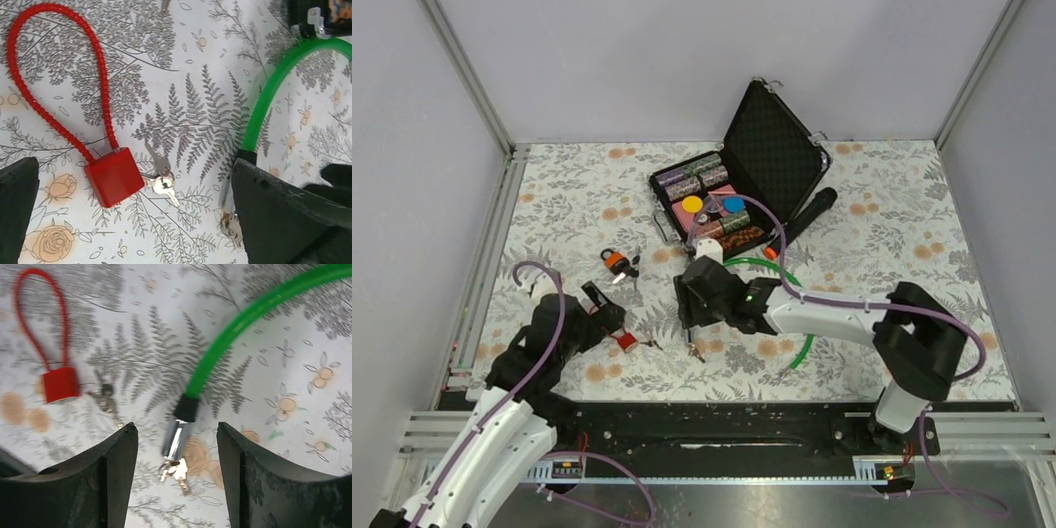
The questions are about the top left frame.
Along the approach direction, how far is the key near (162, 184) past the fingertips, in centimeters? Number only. 5
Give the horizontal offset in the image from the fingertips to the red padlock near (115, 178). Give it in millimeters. 12 left
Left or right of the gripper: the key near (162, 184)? right
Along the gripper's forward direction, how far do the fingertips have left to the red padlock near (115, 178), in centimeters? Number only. 3
